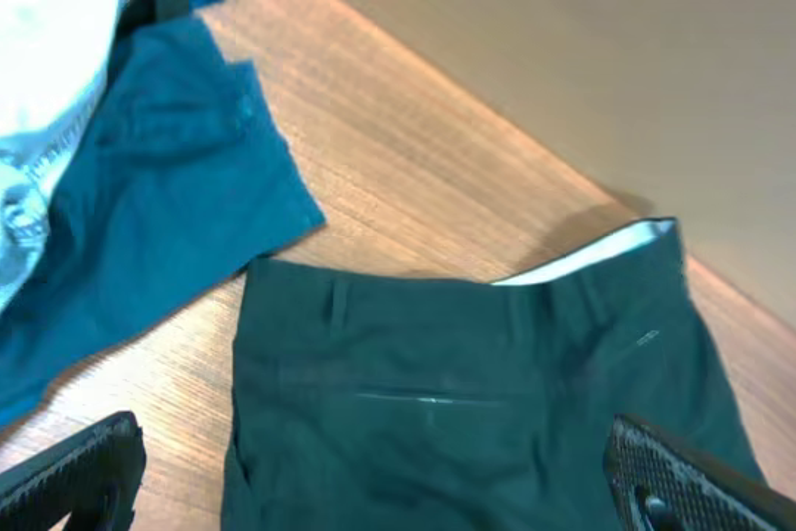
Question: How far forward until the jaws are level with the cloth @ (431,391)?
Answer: 21.1 cm.

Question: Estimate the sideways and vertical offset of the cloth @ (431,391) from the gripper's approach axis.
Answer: Right by 4.0 cm, down by 17.1 cm.

